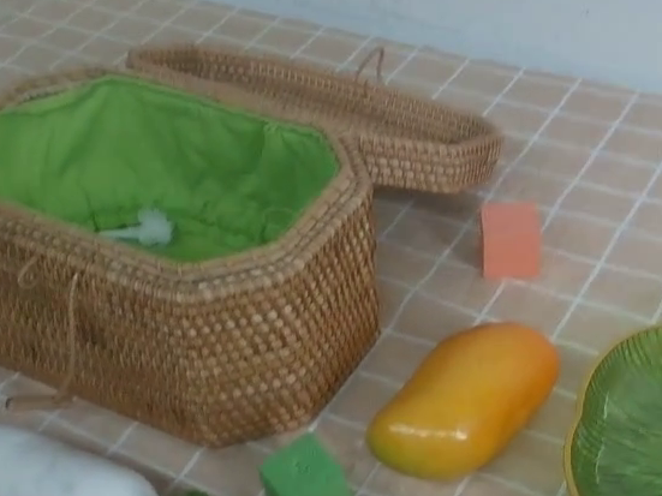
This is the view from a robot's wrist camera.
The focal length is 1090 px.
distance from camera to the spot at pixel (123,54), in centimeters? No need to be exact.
Approximately 102 centimeters.
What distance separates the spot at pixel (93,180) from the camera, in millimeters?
About 735 millimeters.
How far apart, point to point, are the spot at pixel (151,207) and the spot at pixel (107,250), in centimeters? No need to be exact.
It's about 17 centimeters.
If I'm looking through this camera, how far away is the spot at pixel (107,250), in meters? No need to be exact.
0.58 meters.
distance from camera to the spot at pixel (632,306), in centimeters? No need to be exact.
Roughly 69 centimeters.
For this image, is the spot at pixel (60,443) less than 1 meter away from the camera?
yes
